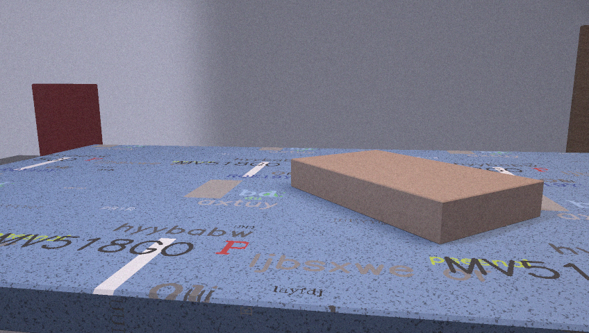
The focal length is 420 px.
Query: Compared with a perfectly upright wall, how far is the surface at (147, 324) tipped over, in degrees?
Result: about 0°
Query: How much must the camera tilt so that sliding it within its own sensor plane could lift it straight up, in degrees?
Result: about 11°
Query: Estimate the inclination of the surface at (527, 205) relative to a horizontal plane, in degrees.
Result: about 90°
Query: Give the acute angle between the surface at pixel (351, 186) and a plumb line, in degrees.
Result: about 0°
